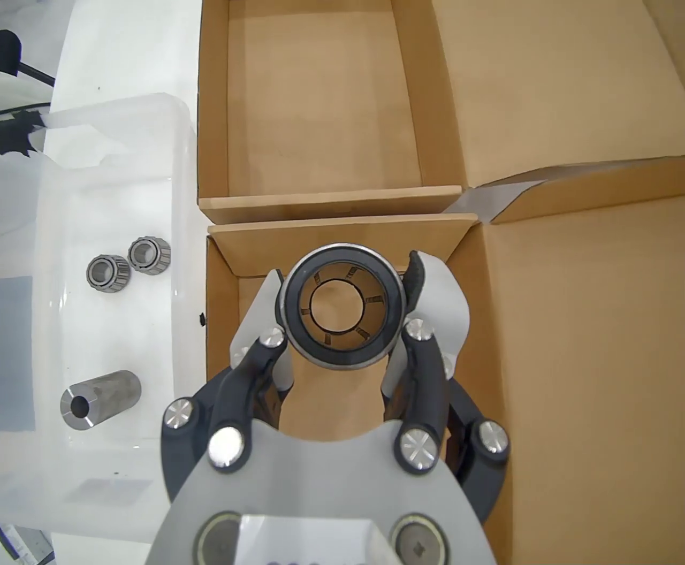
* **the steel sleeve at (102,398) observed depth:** 0.198 m
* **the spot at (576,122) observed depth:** 0.183 m
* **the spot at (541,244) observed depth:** 0.170 m
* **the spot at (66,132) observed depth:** 0.278 m
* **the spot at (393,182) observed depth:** 0.265 m
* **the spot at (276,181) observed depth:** 0.265 m
